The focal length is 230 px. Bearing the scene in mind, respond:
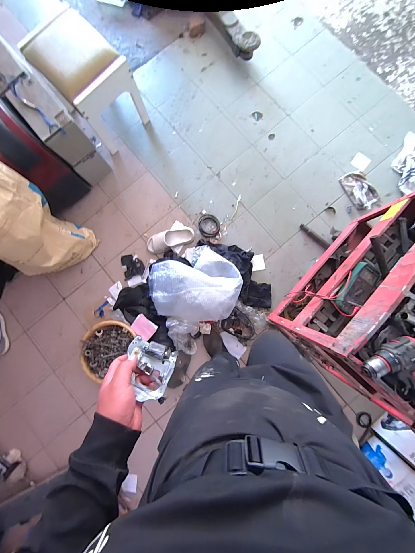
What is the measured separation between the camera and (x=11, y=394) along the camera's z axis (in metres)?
1.419

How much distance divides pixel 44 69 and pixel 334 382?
7.281 ft

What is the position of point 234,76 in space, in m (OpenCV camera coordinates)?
(0.177, -1.299, 1.428)

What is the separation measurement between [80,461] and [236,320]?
107.7 cm

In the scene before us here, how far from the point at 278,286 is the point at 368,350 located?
2.652 ft

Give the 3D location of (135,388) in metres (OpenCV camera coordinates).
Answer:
(-0.133, 0.206, 0.431)

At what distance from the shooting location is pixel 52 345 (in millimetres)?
1364

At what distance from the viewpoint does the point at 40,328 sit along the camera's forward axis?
137.8 cm

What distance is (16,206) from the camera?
943 millimetres

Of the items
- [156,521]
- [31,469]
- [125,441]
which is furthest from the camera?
[31,469]

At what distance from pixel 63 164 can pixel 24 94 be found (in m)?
0.298

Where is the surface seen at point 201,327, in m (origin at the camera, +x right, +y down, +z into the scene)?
(-0.034, 0.285, 1.306)

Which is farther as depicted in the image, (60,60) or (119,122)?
(119,122)

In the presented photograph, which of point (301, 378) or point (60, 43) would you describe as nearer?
point (301, 378)

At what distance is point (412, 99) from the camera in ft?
4.534

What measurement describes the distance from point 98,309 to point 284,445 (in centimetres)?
132.0

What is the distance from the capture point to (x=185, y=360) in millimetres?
1303

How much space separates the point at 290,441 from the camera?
270 mm

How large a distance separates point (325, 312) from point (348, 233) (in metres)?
0.535

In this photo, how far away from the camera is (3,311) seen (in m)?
1.331

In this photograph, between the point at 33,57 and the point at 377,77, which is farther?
the point at 377,77

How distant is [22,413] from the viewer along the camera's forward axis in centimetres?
133.5

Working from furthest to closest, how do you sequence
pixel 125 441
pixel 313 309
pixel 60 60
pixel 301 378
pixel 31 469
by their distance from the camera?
1. pixel 31 469
2. pixel 60 60
3. pixel 313 309
4. pixel 301 378
5. pixel 125 441
